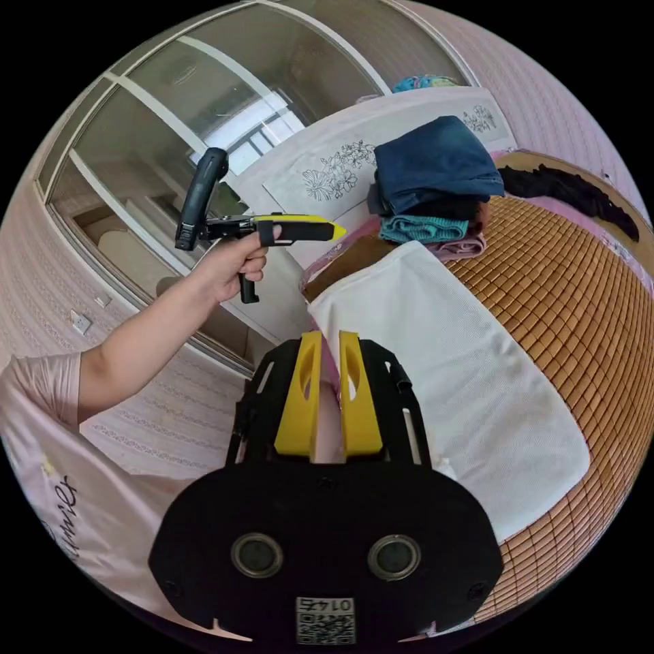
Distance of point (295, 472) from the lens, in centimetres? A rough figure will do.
5
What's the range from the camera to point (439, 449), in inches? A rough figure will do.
8
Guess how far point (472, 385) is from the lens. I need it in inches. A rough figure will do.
9
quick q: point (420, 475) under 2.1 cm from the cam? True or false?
False.
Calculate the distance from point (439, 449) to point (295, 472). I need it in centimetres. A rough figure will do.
24
